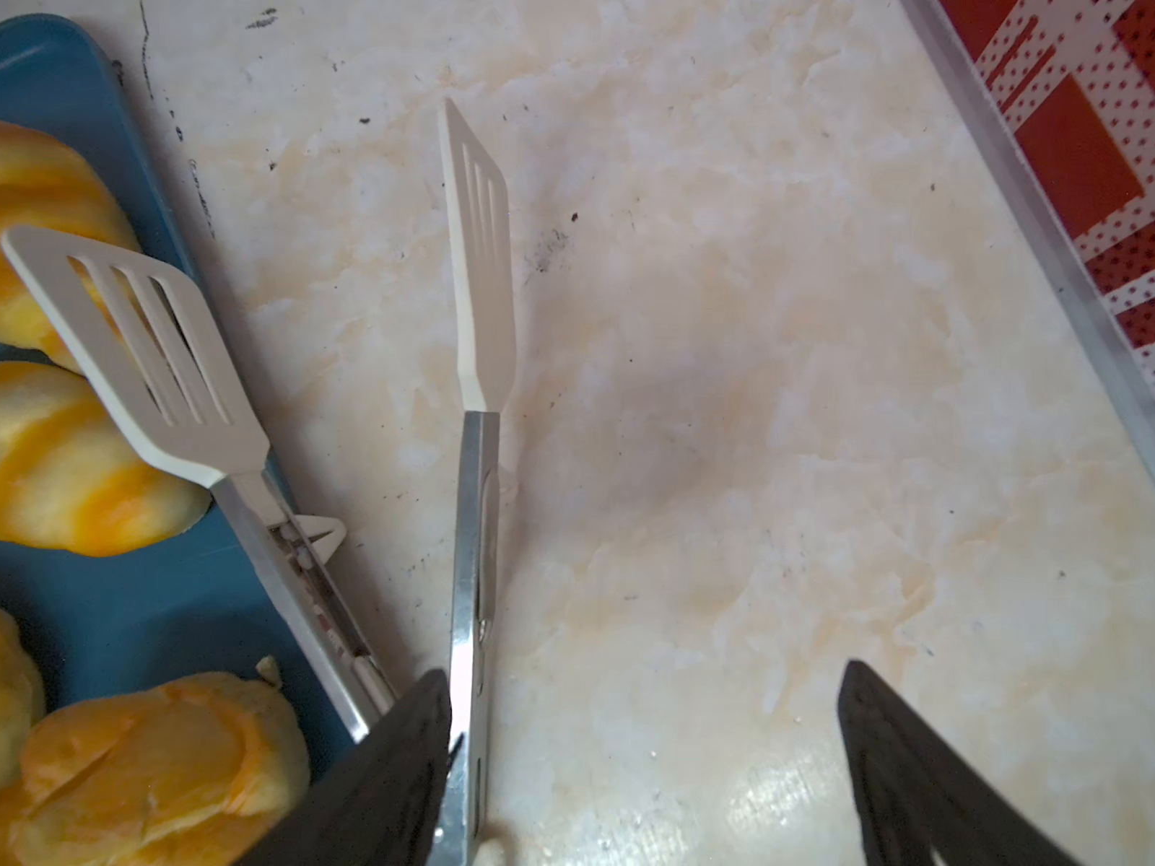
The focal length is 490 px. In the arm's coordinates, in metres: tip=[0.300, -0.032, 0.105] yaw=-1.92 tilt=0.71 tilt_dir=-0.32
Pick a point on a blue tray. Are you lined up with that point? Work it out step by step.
Blue tray: at (133, 620)
Where the gripper would land if lowered straight down: (639, 626)
Error right in the image ≈ -0.195 m
Error up in the image ≈ 0.003 m
Image right, in the arm's axes = (cos(yaw), sin(yaw)) = (cos(-1.92), sin(-1.92)) = (-0.342, -0.940)
Image up, in the arm's axes = (-sin(yaw), cos(yaw)) = (0.940, -0.342)
Move = error right × image right + error up × image up = -0.195 × (-0.342, -0.940) + 0.003 × (0.940, -0.342) = (0.070, 0.182) m
Target = tip + move = (0.300, -0.032) + (0.070, 0.182) = (0.370, 0.150) m
Distance to move = √(0.070² + 0.182²) = 0.195 m
Lined up (within 0.02 m)? 0.195 ≥ 0.02, so no
